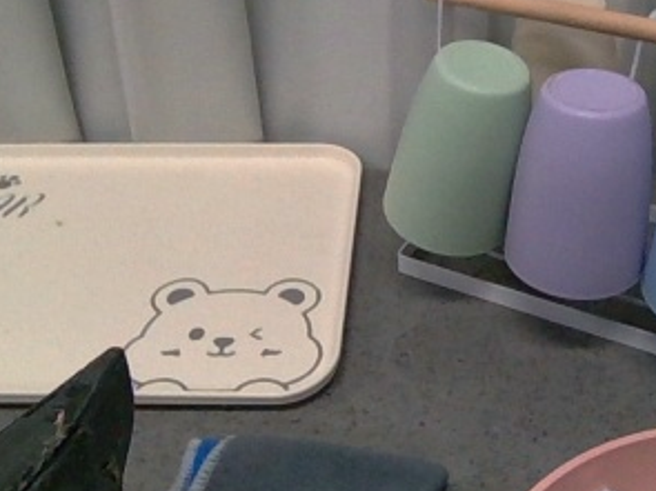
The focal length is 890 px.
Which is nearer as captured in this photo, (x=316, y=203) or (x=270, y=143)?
(x=316, y=203)

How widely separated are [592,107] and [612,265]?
0.288 ft

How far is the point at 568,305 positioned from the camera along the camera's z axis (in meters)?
0.511

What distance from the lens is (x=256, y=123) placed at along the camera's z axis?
2.300 ft

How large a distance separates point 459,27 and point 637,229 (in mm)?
190

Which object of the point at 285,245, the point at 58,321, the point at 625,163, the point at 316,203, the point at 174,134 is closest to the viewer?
the point at 625,163

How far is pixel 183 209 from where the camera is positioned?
653mm

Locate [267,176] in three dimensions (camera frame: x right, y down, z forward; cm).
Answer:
(-4.5, -5.4, 68.4)

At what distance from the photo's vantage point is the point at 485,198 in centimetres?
47.7

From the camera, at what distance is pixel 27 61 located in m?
0.667

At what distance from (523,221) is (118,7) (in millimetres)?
334

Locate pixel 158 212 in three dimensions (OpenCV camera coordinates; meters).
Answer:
(-0.121, -0.025, 0.652)

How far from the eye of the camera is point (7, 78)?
67.6 centimetres

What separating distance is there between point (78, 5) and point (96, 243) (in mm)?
179

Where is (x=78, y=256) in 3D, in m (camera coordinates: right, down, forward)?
(-0.167, 0.006, 0.616)

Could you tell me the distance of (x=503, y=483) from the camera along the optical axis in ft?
1.434

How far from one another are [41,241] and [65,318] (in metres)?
0.094

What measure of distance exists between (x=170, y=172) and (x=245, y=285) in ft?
0.532

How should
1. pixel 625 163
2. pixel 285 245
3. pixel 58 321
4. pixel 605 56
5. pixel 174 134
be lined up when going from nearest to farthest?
pixel 625 163, pixel 605 56, pixel 58 321, pixel 285 245, pixel 174 134

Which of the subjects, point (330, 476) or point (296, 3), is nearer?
point (330, 476)

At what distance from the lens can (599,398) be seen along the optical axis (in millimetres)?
477

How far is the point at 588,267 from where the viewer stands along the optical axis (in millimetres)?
451

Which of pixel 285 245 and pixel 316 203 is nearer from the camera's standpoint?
pixel 285 245
